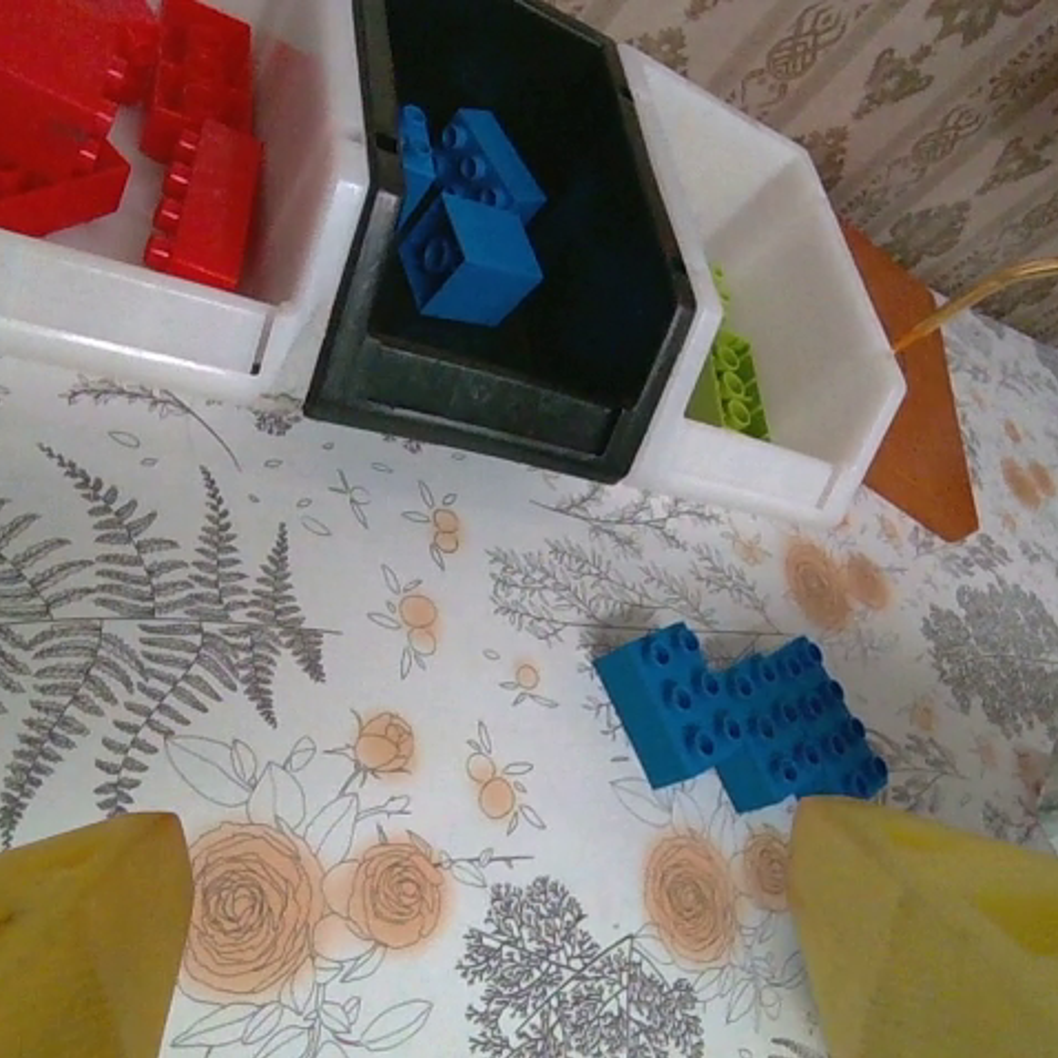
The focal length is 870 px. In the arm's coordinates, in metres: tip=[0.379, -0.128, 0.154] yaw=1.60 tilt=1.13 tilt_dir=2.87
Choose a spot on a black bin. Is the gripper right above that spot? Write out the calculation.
Black bin: at (556, 388)
Spot straight below the gripper: (165, 978)
Error right in the image ≈ 0.082 m
Error up in the image ≈ 0.173 m
Image right, in the arm's axes = (cos(yaw), sin(yaw)) = (cos(1.60), sin(1.60)) = (-0.029, 1.000)
Image up, in the arm's axes = (-sin(yaw), cos(yaw)) = (-1.000, -0.029)
Move = error right × image right + error up × image up = 0.082 × (-0.029, 1.000) + 0.173 × (-1.000, -0.029) = (-0.175, 0.077) m
Goal = tip + move = (0.379, -0.128) + (-0.175, 0.077) = (0.204, -0.051) m
Length of the move = √((-0.175)² + 0.077²) = 0.191 m
Lined up (within 0.02 m)? 0.191 ≥ 0.02, so no
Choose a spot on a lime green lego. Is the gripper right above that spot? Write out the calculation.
Lime green lego: at (727, 388)
Spot straight below the gripper: (165, 978)
Error right in the image ≈ 0.192 m
Error up in the image ≈ 0.239 m
Image right, in the arm's axes = (cos(yaw), sin(yaw)) = (cos(1.60), sin(1.60)) = (-0.029, 1.000)
Image up, in the arm's axes = (-sin(yaw), cos(yaw)) = (-1.000, -0.029)
Move = error right × image right + error up × image up = 0.192 × (-0.029, 1.000) + 0.239 × (-1.000, -0.029) = (-0.245, 0.185) m
Goal = tip + move = (0.379, -0.128) + (-0.245, 0.185) = (0.134, 0.057) m
Length of the move = √((-0.245)² + 0.185²) = 0.307 m
Lined up (within 0.02 m)? 0.307 ≥ 0.02, so no
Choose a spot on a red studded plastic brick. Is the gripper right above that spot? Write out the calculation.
Red studded plastic brick: at (211, 182)
Spot straight below the gripper: (165, 978)
Error right in the image ≈ -0.037 m, ignoring height (the point only appears right of the landing spot because of the viewpoint)
Error up in the image ≈ 0.209 m
Image right, in the arm's axes = (cos(yaw), sin(yaw)) = (cos(1.60), sin(1.60)) = (-0.029, 1.000)
Image up, in the arm's axes = (-sin(yaw), cos(yaw)) = (-1.000, -0.029)
Move = error right × image right + error up × image up = -0.037 × (-0.029, 1.000) + 0.209 × (-1.000, -0.029) = (-0.208, -0.043) m
Goal = tip + move = (0.379, -0.128) + (-0.208, -0.043) = (0.171, -0.171) m
Length of the move = √((-0.208)² + (-0.043)²) = 0.212 m
Lined up (within 0.02 m)? 0.212 ≥ 0.02, so no
